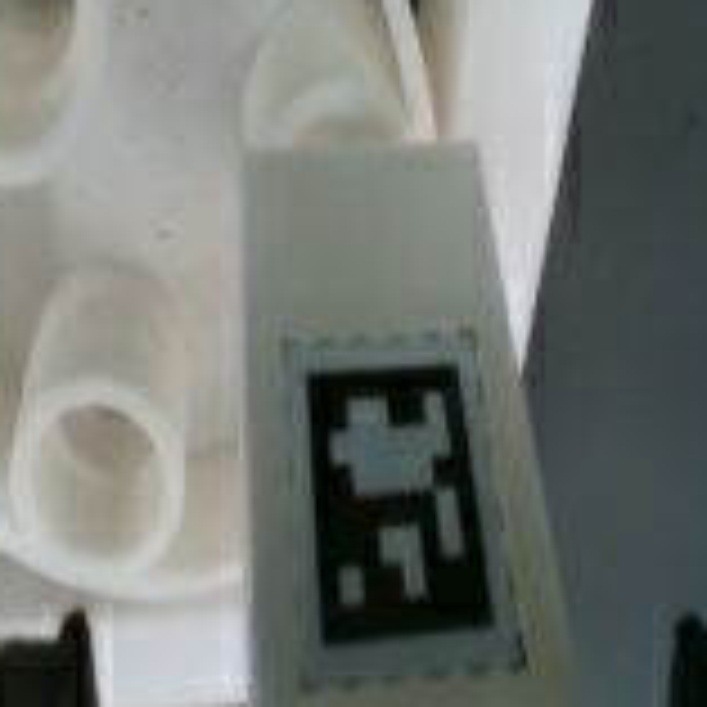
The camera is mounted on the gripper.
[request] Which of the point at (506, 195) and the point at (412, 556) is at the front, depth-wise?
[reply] point at (412, 556)
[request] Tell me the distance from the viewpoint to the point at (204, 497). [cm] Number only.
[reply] 16
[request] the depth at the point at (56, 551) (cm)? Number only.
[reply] 14
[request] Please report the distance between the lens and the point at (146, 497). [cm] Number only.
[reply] 15
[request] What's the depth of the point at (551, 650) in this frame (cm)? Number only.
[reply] 8
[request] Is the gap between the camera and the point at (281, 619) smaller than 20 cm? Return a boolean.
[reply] true
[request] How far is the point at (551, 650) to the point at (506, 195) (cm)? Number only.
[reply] 6
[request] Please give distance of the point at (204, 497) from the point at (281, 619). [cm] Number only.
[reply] 9
